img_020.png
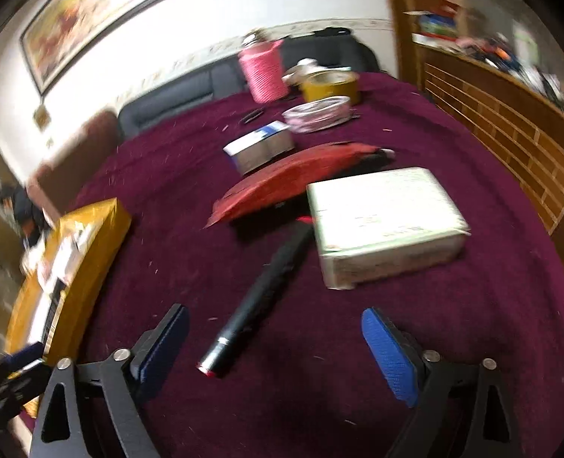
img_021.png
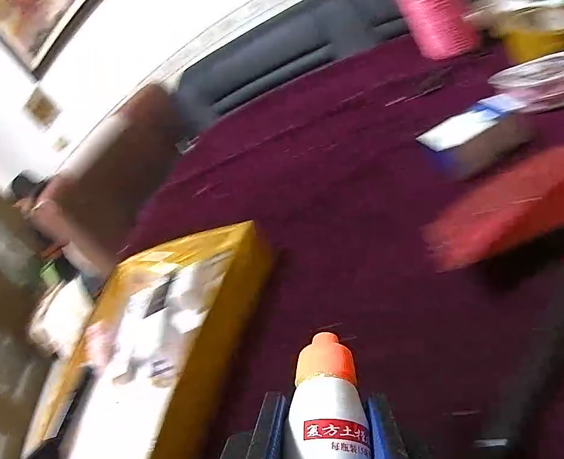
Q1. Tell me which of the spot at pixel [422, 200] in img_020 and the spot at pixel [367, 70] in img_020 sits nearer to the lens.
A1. The spot at pixel [422, 200] in img_020

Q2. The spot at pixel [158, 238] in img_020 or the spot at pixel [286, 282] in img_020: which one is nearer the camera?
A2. The spot at pixel [286, 282] in img_020

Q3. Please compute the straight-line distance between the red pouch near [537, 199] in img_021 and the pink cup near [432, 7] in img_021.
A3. Around 36.8 cm

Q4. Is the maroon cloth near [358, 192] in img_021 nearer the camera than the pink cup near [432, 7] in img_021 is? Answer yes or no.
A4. Yes

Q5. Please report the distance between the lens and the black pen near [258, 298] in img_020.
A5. Around 15.6 cm

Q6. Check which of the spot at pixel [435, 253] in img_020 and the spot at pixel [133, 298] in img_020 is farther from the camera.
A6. The spot at pixel [133, 298] in img_020

